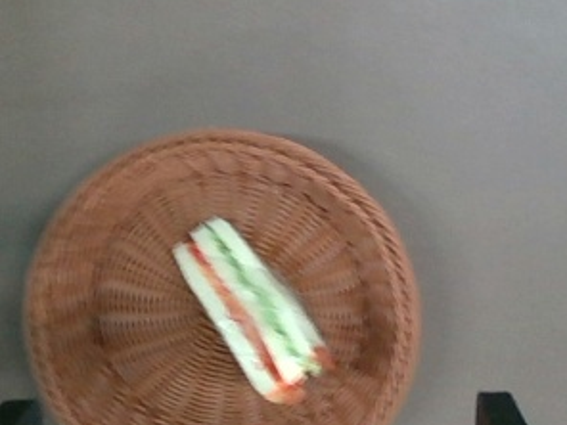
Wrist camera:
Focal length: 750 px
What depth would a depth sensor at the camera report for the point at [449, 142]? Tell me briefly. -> Estimated at 58.6 cm.
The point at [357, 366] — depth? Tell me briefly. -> That's 60.5 cm.
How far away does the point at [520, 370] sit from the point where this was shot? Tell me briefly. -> Roughly 61.5 cm from the viewpoint.
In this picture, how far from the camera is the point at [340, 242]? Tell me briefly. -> 59.2 cm.
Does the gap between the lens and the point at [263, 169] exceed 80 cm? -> No.
